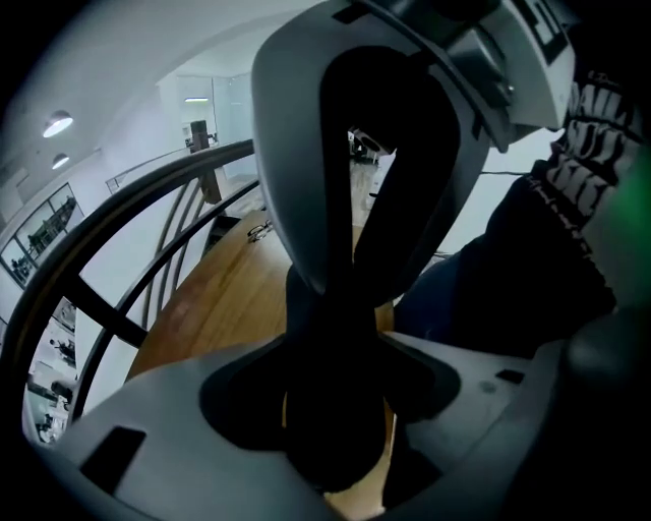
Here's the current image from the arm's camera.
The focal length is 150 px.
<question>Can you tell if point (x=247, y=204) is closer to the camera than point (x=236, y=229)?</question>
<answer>No.</answer>
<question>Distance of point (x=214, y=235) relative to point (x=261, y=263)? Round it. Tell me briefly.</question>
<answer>Roughly 190 cm in a straight line.</answer>
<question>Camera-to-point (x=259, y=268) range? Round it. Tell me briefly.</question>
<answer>It's roughly 43 cm from the lens.</answer>
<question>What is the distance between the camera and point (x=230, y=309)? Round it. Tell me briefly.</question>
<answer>Somewhere near 32 cm.</answer>
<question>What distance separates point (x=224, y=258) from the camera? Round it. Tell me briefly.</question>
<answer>44 cm, roughly.</answer>
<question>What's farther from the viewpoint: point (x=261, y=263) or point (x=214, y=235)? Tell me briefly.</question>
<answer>Point (x=214, y=235) is farther.</answer>
